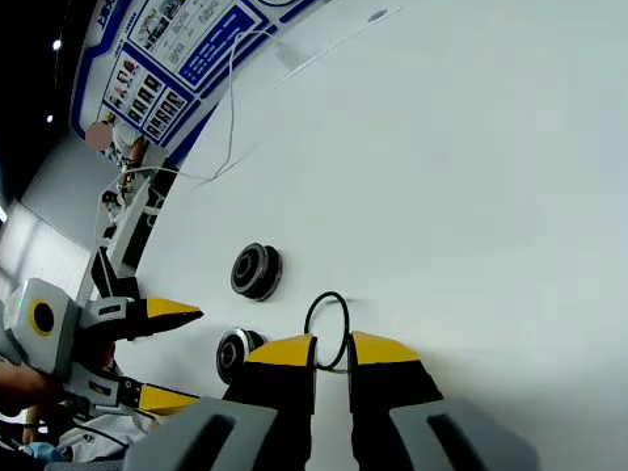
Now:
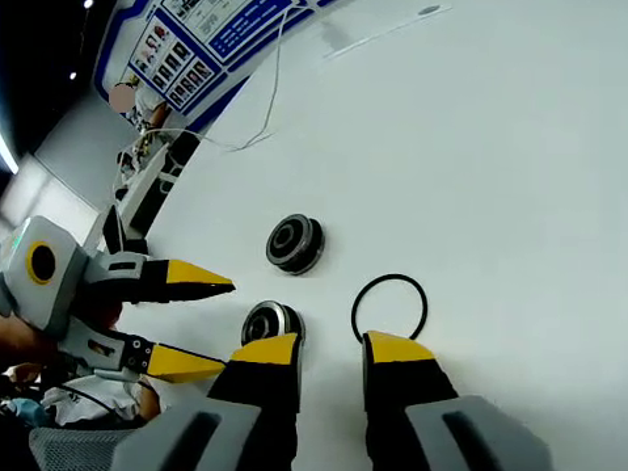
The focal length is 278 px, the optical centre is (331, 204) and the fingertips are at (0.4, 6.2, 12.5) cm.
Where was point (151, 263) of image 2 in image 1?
[133, 303]
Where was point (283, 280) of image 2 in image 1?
[248, 306]
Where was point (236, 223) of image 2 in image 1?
[208, 255]
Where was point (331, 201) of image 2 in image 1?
[291, 221]
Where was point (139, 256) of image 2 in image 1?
[122, 299]
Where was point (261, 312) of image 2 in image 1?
[229, 339]
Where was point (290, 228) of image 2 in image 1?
[248, 258]
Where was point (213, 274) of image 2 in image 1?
[185, 306]
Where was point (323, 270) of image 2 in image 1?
[283, 293]
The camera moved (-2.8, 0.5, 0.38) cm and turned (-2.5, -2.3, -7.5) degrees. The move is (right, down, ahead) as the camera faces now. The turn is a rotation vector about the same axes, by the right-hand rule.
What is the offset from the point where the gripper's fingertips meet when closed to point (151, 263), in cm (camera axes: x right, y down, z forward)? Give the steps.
Match in image 1: (133, 303)
Lens distortion: too large to triangulate
Depth ~ 16.5 cm
Right of the camera ~ -12.8 cm
Down from the camera ~ 4.2 cm
From the fingertips = (right, down, depth) - fingertips = (-12.8, 4.2, 16.5) - (0.4, 6.2, 12.5) = (-13.2, -2.0, 4.0) cm
Is that point where the fingertips would close? no
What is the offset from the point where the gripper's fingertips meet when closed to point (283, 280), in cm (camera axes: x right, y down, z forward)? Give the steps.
Match in image 1: (248, 306)
Lens distortion: too large to triangulate
Depth ~ 20.1 cm
Right of the camera ~ -3.6 cm
Down from the camera ~ 5.7 cm
From the fingertips = (right, down, depth) - fingertips = (-3.6, 5.7, 20.1) - (0.4, 6.2, 12.5) = (-4.0, -0.5, 7.6) cm
Is that point where the fingertips would close? no
